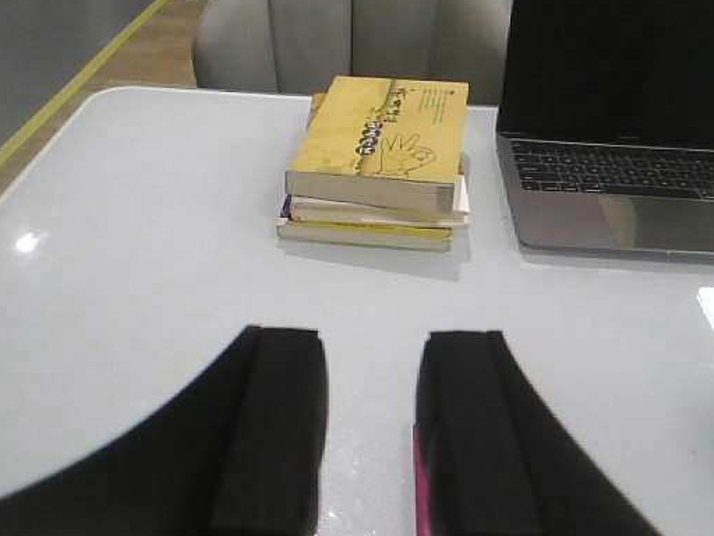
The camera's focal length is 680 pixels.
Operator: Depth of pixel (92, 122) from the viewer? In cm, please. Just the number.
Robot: 75.2
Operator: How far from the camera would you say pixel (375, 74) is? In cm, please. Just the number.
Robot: 109.3
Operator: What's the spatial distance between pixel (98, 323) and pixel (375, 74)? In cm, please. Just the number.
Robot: 71.4
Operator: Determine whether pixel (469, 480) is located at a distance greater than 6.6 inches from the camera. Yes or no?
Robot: no
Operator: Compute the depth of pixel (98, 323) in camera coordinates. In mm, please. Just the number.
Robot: 513
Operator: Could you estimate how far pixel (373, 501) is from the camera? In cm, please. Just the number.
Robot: 40.8
